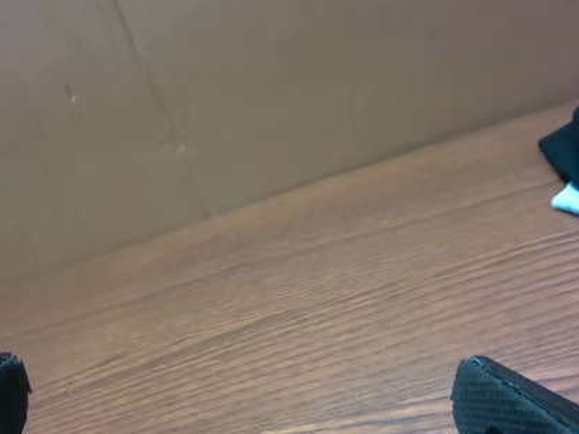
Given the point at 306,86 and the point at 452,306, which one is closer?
the point at 452,306

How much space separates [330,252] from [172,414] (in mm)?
216

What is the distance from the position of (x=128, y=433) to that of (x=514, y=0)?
1.960ft

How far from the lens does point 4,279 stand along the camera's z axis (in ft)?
2.19

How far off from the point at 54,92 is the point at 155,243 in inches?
9.28

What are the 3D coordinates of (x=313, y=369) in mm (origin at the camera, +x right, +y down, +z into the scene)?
(17, 113, 343)

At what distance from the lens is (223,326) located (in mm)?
419

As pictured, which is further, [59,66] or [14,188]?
[14,188]

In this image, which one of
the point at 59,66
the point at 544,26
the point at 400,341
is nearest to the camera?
the point at 400,341

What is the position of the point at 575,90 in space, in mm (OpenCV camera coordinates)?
(353, -158, 605)

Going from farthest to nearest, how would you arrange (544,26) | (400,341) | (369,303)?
(544,26)
(369,303)
(400,341)

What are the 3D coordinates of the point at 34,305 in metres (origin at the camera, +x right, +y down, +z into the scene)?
(-0.340, 0.118, 0.575)

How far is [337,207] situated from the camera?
549 mm

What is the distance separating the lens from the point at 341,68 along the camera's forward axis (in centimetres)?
56.2

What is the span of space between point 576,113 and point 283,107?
308mm

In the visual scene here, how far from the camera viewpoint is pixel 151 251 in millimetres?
605

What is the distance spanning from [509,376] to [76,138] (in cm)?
59.2

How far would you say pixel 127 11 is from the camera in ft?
1.65

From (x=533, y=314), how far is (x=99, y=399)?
345mm

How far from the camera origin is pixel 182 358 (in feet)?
1.30

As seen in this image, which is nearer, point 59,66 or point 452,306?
point 452,306

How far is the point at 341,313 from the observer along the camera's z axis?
0.39 m

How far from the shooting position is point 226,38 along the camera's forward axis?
1.738ft
